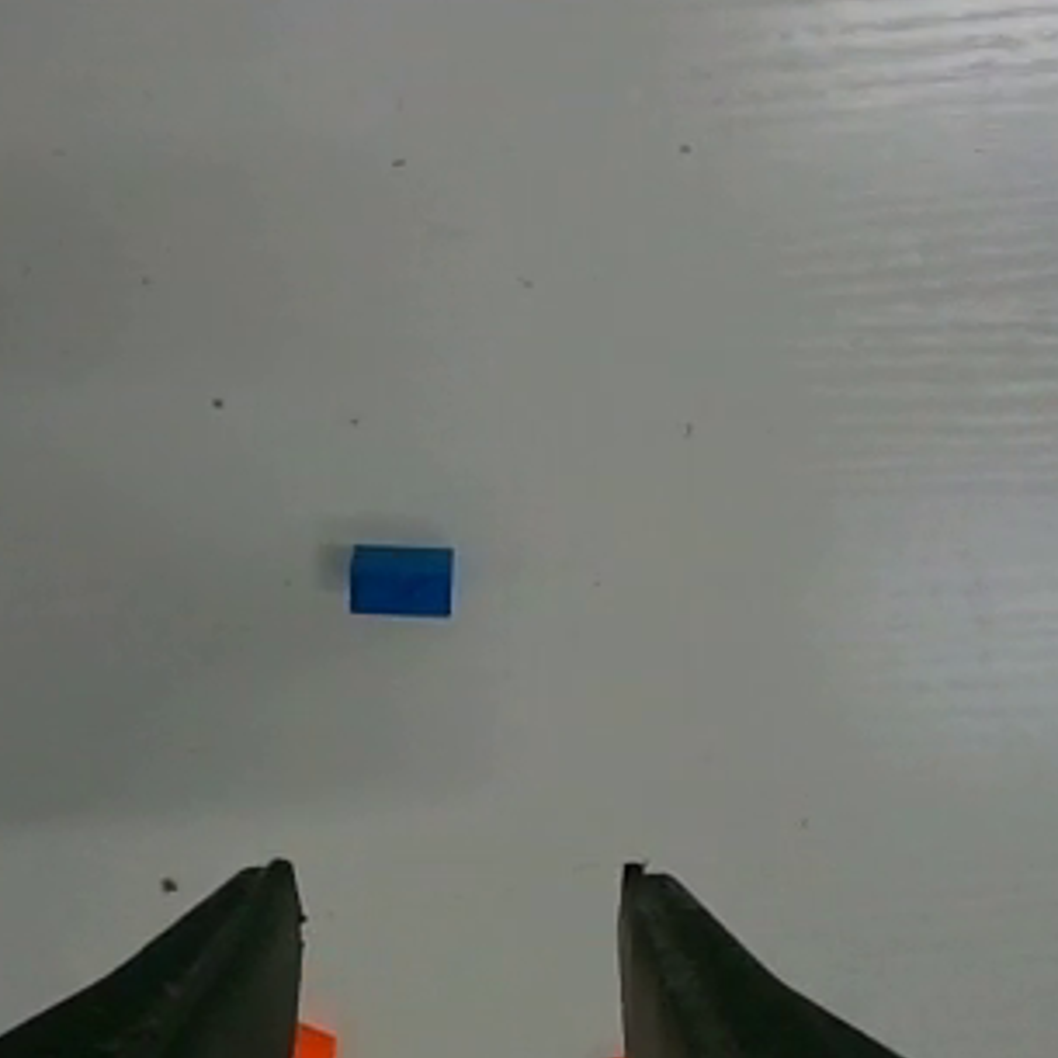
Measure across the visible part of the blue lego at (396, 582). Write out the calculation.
True size ≈ 1.6 cm
Opposite edges: (348, 582), (452, 582)
Size in the image = 452 - 348 = 104 px
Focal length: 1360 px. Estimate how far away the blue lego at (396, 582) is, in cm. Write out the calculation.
Depth = focal length × true size / size in the image = 1360 × 1.6 / 104 = 20.9 cm
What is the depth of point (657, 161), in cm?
18.2
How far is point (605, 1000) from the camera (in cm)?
25.8
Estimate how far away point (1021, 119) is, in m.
0.180
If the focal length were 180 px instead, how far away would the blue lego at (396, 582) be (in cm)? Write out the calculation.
Depth = focal length × true size / size in the image = 180 × 1.6 / 104 = 2.8 cm
